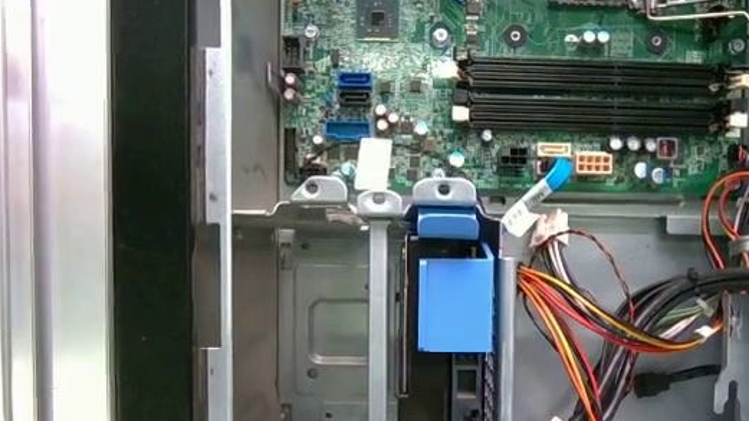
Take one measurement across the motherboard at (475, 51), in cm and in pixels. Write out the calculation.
Actual size ≈ 24.3 cm
Edge pixels: (282, 49), (744, 56)
Apparent size = √((744 − 282)² + (56 − 49)²) = 462 px
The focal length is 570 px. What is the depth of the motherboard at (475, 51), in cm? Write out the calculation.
Depth = focal length × actual size / apparent size = 570 × 24.3 / 462 = 30.0 cm
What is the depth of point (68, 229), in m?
0.31
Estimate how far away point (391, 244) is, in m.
0.16
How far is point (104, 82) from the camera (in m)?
0.30
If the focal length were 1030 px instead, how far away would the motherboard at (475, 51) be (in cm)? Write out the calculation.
Depth = focal length × actual size / apparent size = 1030 × 24.3 / 462 = 54.2 cm
